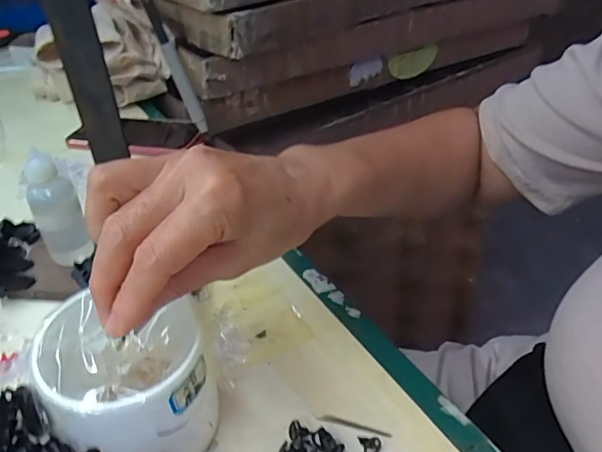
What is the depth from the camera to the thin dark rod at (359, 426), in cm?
26.3
